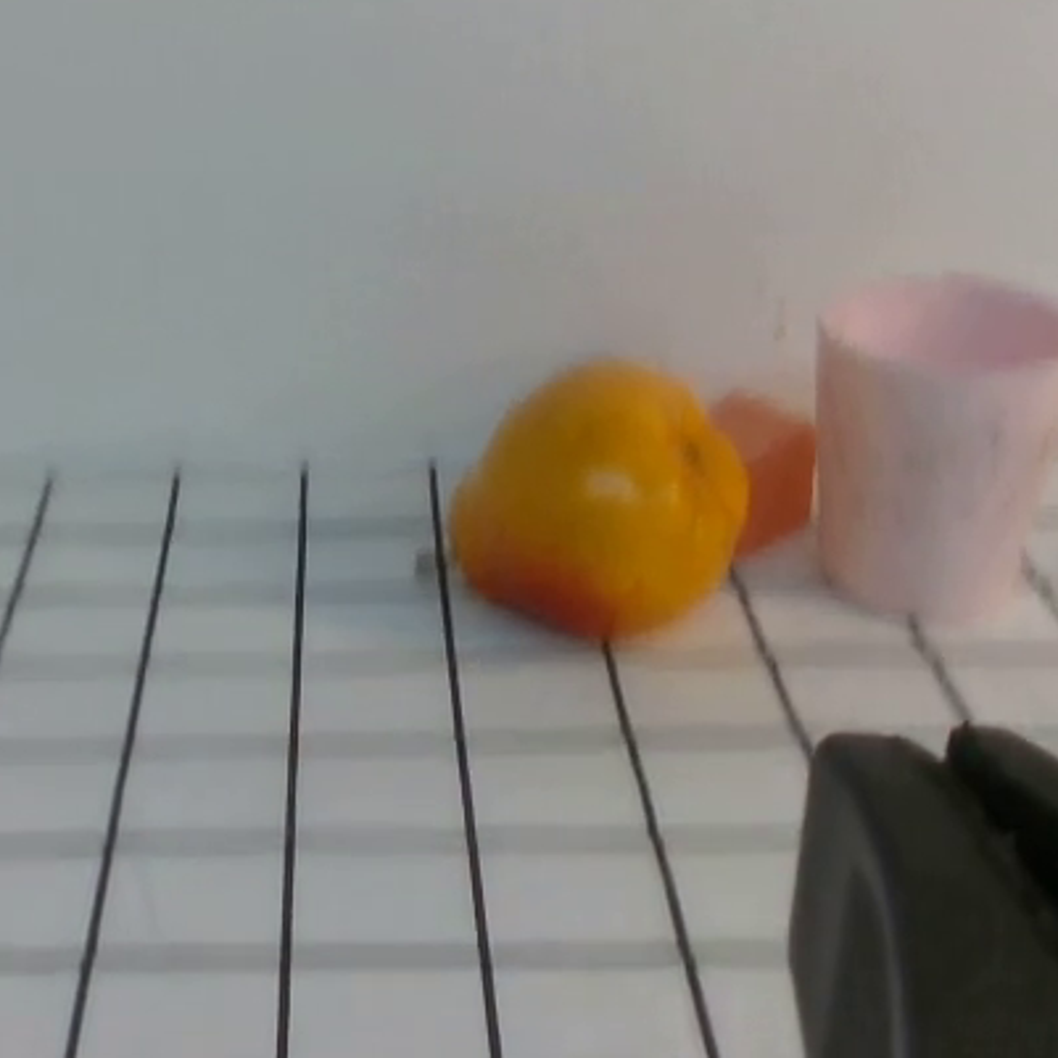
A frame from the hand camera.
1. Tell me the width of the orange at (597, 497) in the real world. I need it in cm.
I'd put it at 8.2cm.
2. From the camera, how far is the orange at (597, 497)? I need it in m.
About 0.475m.
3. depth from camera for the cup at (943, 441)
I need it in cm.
48.2cm, roughly.
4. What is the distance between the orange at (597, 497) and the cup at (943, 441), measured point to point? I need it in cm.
I get 10.5cm.
